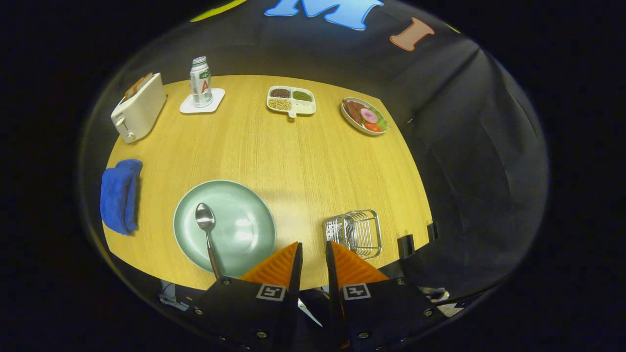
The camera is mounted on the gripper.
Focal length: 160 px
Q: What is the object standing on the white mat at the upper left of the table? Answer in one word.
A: Bottle
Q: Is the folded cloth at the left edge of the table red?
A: No, it's blue.
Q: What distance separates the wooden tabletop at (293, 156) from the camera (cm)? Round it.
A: I'd estimate 38 cm.
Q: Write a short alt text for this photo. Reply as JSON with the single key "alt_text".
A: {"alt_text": "Fisheye view of a robot gripper over a wooden table with dishes and tableware"}
